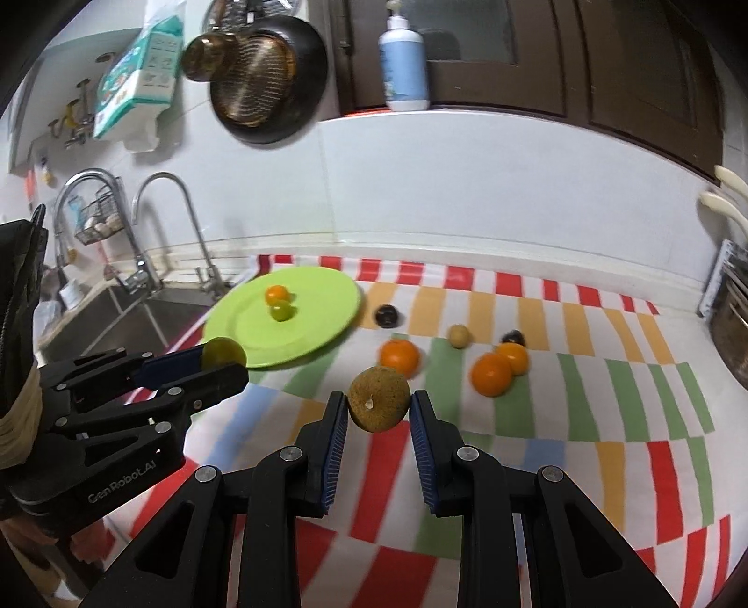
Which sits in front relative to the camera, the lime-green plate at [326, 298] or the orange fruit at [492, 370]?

The closer one is the orange fruit.

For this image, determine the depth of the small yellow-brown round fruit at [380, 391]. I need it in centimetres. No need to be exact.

Approximately 11 centimetres.

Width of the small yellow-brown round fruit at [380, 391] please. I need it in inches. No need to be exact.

1 inch, roughly.

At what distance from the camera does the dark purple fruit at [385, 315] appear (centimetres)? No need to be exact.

Close to 33 centimetres.

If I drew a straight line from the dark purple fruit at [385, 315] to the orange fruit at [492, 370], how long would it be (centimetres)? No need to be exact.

Approximately 14 centimetres.

